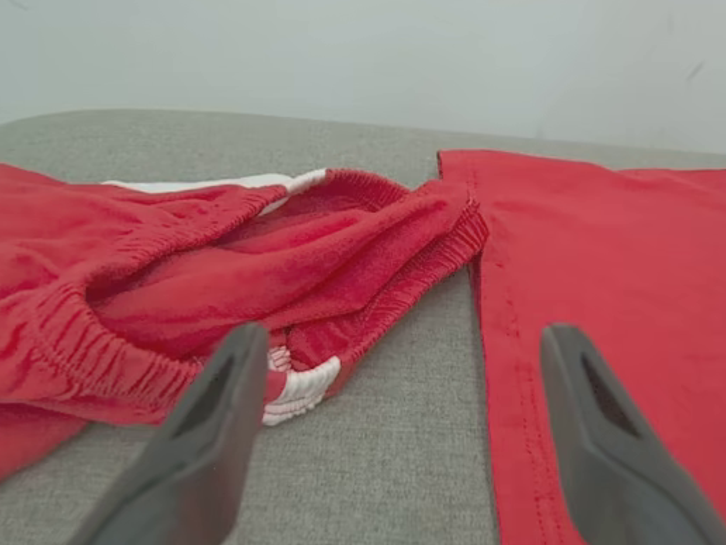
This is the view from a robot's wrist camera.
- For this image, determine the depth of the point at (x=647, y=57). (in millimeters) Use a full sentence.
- The camera is separated from the point at (x=647, y=57) by 554 millimeters.
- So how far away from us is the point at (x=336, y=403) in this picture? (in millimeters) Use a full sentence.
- The distance between the lens and the point at (x=336, y=403) is 220 millimeters.
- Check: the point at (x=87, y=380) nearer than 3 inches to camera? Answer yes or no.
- No.
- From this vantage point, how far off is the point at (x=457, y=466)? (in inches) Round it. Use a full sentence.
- In this image, the depth of the point at (x=457, y=466) is roughly 8 inches.
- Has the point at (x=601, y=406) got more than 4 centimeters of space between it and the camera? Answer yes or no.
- Yes.
